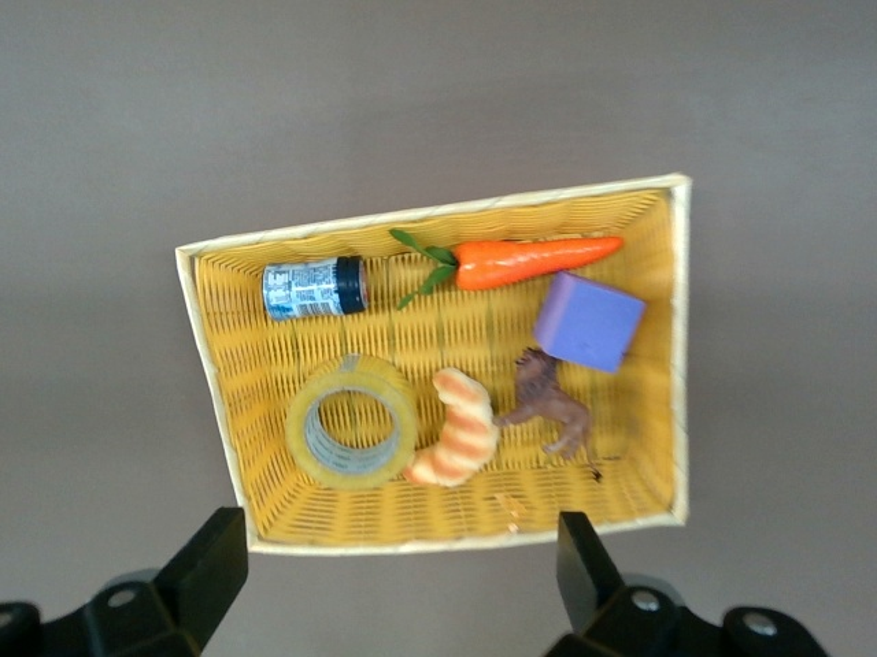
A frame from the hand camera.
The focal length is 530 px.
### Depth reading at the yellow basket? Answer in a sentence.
Relative to the camera, the yellow basket sits at a depth of 48.2 cm.

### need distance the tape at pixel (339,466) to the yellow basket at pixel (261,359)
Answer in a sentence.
As the crow flies, the tape at pixel (339,466) to the yellow basket at pixel (261,359) is 12.0 cm.

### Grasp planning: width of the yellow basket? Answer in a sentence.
The true width of the yellow basket is 38.4 cm.

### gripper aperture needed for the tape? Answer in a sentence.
The estimated width of the tape is 10.8 cm.

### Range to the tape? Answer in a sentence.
Relative to the camera, the tape sits at a depth of 46.6 cm.

